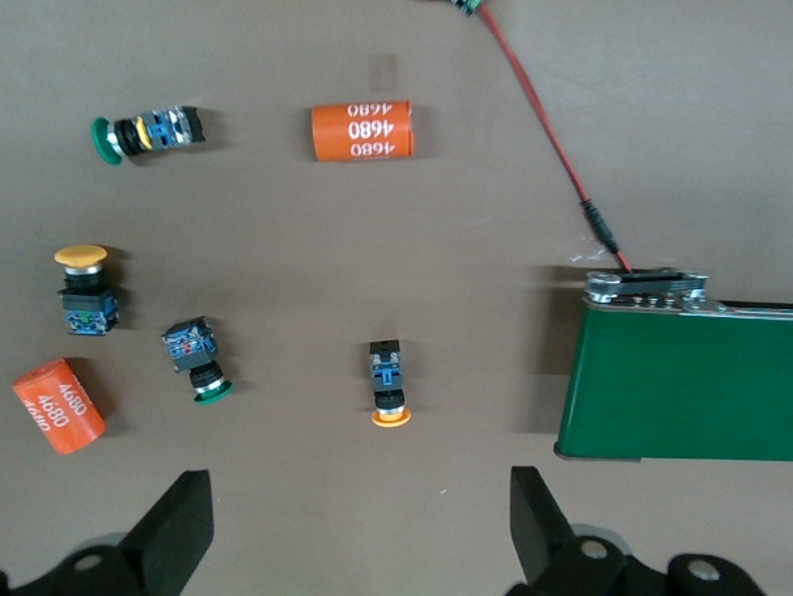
[INFO] the orange cylinder located at (50, 392) distance (gripper tips): 434 mm
